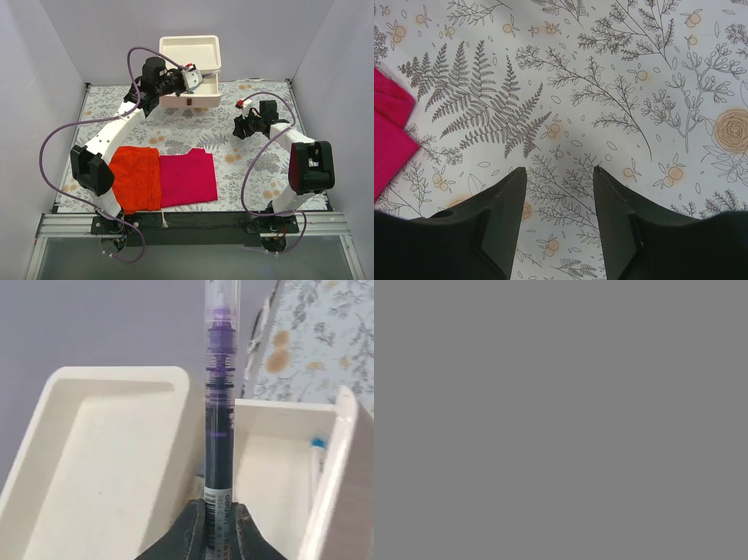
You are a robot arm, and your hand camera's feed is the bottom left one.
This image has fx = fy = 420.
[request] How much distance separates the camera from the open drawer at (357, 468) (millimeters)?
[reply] around 262 mm
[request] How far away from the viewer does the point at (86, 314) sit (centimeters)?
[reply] around 51 cm
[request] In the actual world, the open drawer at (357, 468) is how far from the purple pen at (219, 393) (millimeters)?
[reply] around 162 mm
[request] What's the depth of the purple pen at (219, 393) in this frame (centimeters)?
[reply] around 14 cm
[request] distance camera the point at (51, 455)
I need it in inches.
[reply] around 18 in
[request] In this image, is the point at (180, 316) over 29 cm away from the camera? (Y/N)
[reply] Y
